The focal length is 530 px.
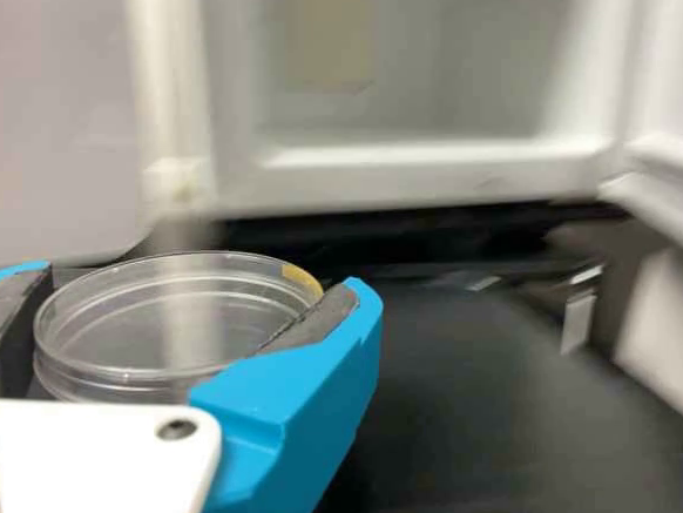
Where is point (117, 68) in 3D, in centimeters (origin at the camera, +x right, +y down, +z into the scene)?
(-13.5, -11.3, 31.9)

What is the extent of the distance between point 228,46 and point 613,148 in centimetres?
28.3

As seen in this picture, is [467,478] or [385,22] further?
[385,22]

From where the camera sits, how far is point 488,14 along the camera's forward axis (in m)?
0.499

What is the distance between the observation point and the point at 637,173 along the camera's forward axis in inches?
14.48

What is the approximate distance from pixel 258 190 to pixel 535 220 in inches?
8.25

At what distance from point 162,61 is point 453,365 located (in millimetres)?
245

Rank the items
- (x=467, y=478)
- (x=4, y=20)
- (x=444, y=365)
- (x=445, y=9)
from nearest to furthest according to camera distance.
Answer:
(x=467, y=478)
(x=444, y=365)
(x=4, y=20)
(x=445, y=9)

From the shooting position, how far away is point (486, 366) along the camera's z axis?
24.4 cm

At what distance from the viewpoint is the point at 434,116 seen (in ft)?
2.027

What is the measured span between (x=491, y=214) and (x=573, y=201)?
7.2cm

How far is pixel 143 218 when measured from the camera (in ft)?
1.182

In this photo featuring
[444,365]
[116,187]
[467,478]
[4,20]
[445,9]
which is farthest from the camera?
[445,9]

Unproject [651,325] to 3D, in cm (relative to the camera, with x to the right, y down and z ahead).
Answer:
(22.1, 4.9, 38.0)

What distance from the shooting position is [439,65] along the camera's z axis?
593 mm

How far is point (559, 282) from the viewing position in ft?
1.283

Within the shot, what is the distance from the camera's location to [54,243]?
1.131ft

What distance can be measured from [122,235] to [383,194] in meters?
0.179

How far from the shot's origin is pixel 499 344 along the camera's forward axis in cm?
26.4

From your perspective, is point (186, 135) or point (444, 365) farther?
point (186, 135)

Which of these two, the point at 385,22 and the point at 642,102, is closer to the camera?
the point at 642,102

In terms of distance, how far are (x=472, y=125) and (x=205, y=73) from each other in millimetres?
328

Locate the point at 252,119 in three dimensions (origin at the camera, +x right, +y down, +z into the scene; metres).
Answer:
(-0.054, -0.084, 0.321)
